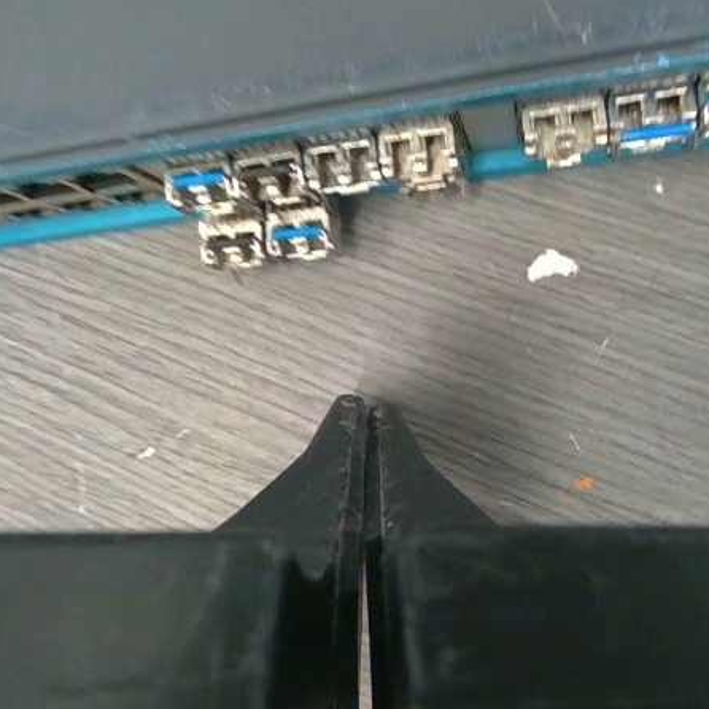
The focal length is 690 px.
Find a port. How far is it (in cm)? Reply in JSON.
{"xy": [565, 124], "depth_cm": 11.5}
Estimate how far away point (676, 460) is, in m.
0.140
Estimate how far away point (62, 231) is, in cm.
17.1
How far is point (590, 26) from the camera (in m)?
0.107
